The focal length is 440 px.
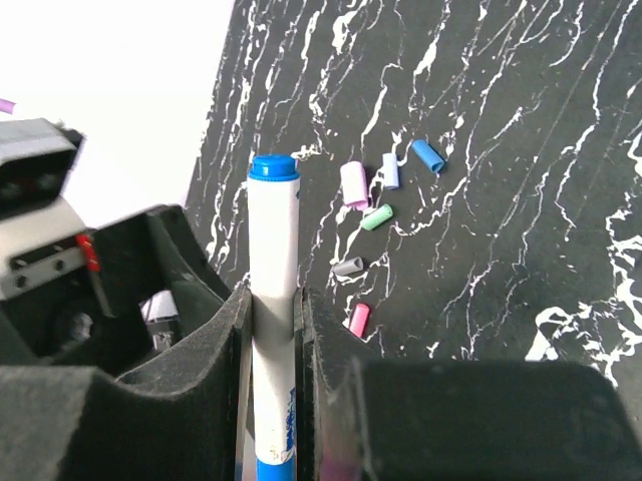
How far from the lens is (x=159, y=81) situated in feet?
2.103

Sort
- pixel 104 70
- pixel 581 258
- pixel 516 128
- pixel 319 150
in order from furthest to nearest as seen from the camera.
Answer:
pixel 104 70 > pixel 319 150 > pixel 516 128 > pixel 581 258

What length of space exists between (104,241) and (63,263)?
0.023 m

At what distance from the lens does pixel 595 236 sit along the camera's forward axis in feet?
0.909

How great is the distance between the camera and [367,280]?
41.7 cm

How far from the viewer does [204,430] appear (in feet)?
0.189

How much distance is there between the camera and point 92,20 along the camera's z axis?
0.557 metres

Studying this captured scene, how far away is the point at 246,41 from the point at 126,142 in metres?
0.240

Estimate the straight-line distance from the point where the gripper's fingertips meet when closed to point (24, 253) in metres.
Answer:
0.135

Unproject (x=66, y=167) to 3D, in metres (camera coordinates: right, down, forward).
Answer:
(-0.124, -0.035, 0.205)

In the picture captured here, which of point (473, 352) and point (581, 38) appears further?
point (473, 352)

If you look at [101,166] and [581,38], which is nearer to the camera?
[581,38]

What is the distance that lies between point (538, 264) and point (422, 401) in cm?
30.4

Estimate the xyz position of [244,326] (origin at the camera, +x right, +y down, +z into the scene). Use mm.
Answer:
(-20, 22, 109)

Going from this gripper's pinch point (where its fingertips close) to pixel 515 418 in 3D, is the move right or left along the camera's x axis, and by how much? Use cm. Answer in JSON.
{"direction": "right", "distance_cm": 2.9}

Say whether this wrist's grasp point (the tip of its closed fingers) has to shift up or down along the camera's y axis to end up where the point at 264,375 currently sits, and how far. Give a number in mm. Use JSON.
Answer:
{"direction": "down", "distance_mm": 27}

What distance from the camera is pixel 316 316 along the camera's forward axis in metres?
0.109

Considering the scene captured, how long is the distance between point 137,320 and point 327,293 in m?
0.238

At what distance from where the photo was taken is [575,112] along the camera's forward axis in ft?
0.946

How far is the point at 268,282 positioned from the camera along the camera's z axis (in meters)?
0.136

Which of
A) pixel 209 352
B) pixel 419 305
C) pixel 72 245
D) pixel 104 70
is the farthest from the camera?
pixel 104 70

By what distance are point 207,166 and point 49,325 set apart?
1.611ft

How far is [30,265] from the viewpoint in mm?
197

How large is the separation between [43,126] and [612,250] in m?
0.319

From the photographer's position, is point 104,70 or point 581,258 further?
point 104,70

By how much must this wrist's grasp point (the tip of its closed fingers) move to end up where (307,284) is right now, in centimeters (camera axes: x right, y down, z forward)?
(0.0, 3.0, 33.4)

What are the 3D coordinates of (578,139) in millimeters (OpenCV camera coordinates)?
(165, -65, 286)
